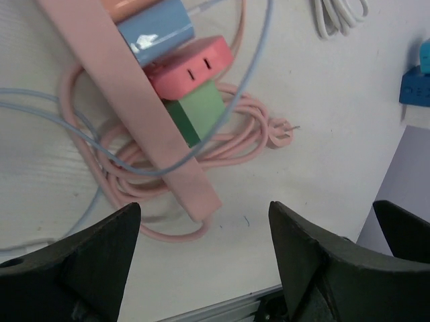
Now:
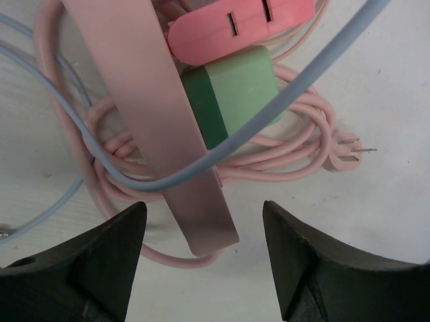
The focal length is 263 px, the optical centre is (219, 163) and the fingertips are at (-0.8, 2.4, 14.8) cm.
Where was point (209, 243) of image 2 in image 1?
[202, 210]
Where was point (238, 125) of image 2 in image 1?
[204, 131]
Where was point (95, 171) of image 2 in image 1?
[109, 182]
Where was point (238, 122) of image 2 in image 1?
[204, 129]
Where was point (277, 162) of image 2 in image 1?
[234, 149]
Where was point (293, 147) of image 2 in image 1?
[244, 137]
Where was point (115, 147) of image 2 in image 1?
[122, 162]
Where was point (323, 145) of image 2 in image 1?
[263, 132]
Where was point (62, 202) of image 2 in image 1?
[89, 212]
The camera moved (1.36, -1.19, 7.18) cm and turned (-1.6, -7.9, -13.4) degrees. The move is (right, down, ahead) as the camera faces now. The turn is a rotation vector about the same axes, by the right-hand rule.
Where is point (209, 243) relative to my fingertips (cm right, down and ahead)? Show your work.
Same point in image 1: (202, 210)
Lens distortion: small
Corrected for the turn = (202, 210) rotated by (1.6, 7.9, 13.4) degrees = (228, 201)
Parallax in y = 201 − 243 = -42 px
Pixels from centre = 201 − 163 = 38 px
Depth = (focal length × move down − pixels from centre × move ahead) / parallax = (263 × (-1.19) − 38 × 7.18) / (-42) = (-312.97 − 272.84) / (-42) = -585.81 / (-42) = 13.9 cm
Right of the camera = (x − centre x) × depth / focal length = (209 − 219) × 13.9 / 263 = -0.5 cm
Down from the camera = (y − centre y) × depth / focal length = (243 − 163) × 13.9 / 263 = 4.2 cm
Offset = (right, down, depth) − fingertips = (-0.5, 4.2, 13.9) − (-0.8, 2.4, 14.8) = (0.3, 1.8, -0.9) cm
Between the fingers? yes
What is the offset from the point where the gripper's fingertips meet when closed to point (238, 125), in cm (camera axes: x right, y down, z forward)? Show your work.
Same point in image 1: (204, 131)
Lens distortion: small
Corrected for the turn = (204, 131) rotated by (1.6, 7.9, 13.4) degrees = (249, 125)
Parallax in x = 249 − 238 = 11 px
Pixels from centre = 249 − 219 = 30 px
Depth = (focal length × move right − pixels from centre × move ahead) / parallax = (263 × 1.36 − 30 × 7.18) / 11 = (357.68 − 215.4) / 11 = 142.28 / 11 = 12.9 cm
Right of the camera = (x − centre x) × depth / focal length = (238 − 219) × 12.9 / 263 = 0.9 cm
Down from the camera = (y − centre y) × depth / focal length = (125 − 163) × 12.9 / 263 = -1.9 cm
Offset = (right, down, depth) − fingertips = (0.9, -1.9, 12.9) − (-0.8, 2.4, 14.8) = (1.7, -4.3, -1.9) cm
Between the fingers? no
